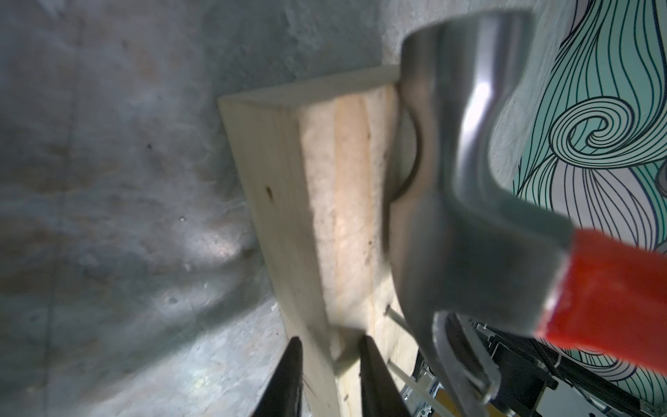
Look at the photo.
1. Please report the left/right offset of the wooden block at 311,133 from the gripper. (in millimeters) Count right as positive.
-4
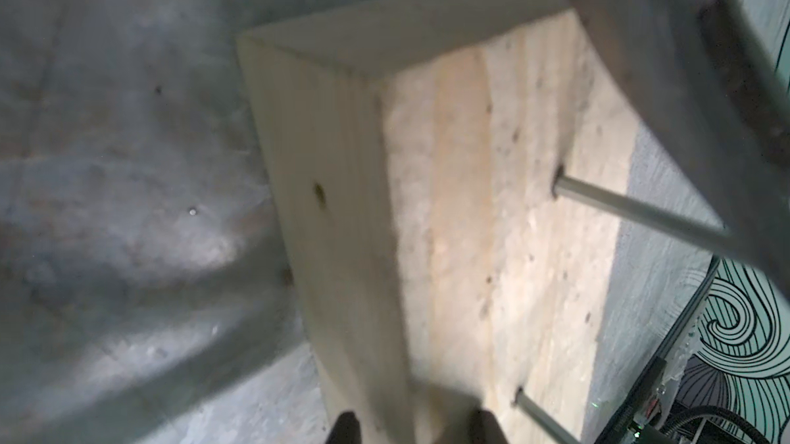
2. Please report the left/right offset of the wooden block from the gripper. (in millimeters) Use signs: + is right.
2
